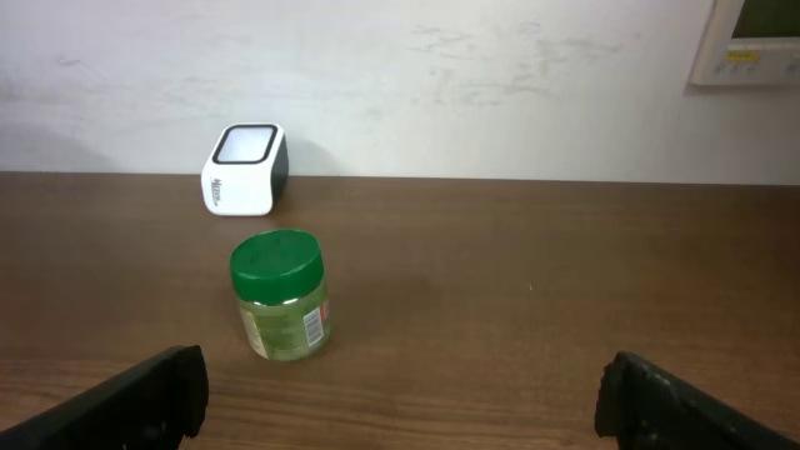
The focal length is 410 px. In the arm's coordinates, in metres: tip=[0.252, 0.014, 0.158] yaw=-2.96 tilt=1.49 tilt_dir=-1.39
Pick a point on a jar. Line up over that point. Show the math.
Jar: pixel (276, 260)
Going straight down, the gripper lands: below the picture
Gap right in the picture ~ -0.089 m
Gap up in the picture ~ 0.174 m
Picture right, in the arm's axes = (cos(yaw), sin(yaw)) = (cos(-2.96), sin(-2.96)) = (-0.984, -0.181)
Picture up, in the arm's axes = (-sin(yaw), cos(yaw)) = (0.181, -0.984)
Move = gap right * picture right + gap up * picture up = -0.089 * (-0.984, -0.181) + 0.174 * (0.181, -0.984) = (0.119, -0.155) m
Goal = tip + move = (0.252, 0.014) + (0.119, -0.155) = (0.371, -0.141) m
Distance to move = sqrt(0.119**2 + (-0.155)**2) = 0.195 m
Already lined up (within 0.02 m)? 0.195 >= 0.02, so no
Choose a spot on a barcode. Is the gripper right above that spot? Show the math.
Barcode: pixel (315, 333)
Going straight down, the gripper lands: below the picture
Gap right in the picture ~ -0.067 m
Gap up in the picture ~ 0.166 m
Picture right, in the arm's axes = (cos(yaw), sin(yaw)) = (cos(-2.96), sin(-2.96)) = (-0.984, -0.181)
Picture up, in the arm's axes = (-sin(yaw), cos(yaw)) = (0.181, -0.984)
Move = gap right * picture right + gap up * picture up = -0.067 * (-0.984, -0.181) + 0.166 * (0.181, -0.984) = (0.096, -0.151) m
Goal = tip + move = (0.252, 0.014) + (0.096, -0.151) = (0.348, -0.137) m
Distance to move = sqrt(0.096**2 + (-0.151)**2) = 0.179 m
Lined up (within 0.02 m)? 0.179 >= 0.02, so no
